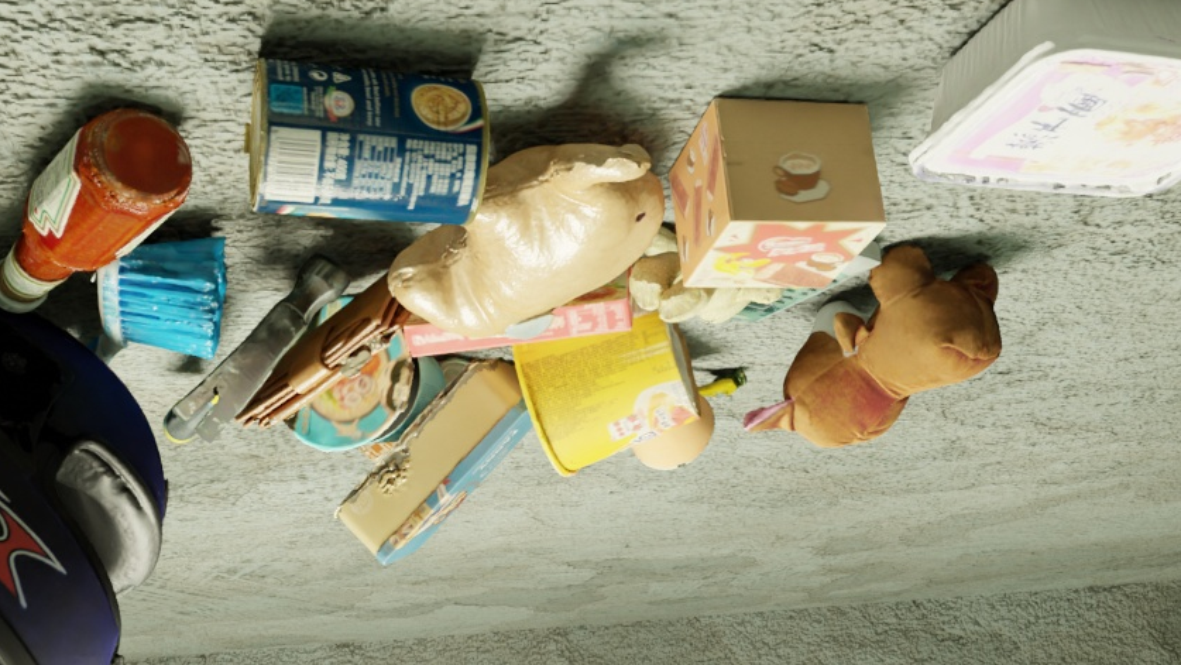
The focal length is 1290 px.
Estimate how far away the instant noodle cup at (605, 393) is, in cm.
95.1
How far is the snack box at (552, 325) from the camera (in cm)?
88.6
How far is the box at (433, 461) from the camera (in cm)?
97.8
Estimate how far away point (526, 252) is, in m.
0.709
